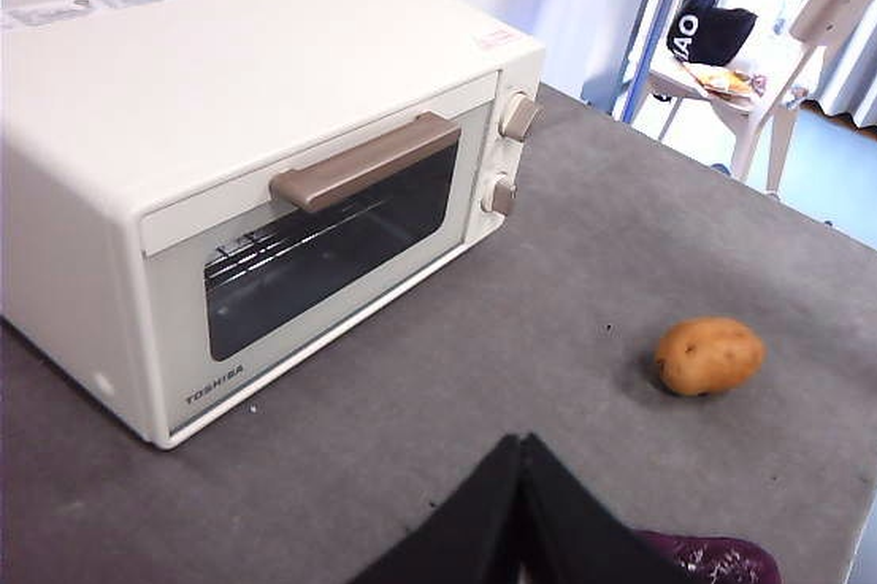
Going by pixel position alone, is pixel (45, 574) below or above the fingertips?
Below.
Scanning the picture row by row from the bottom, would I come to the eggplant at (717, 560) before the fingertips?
Yes.
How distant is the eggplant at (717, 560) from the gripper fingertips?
363 millimetres.
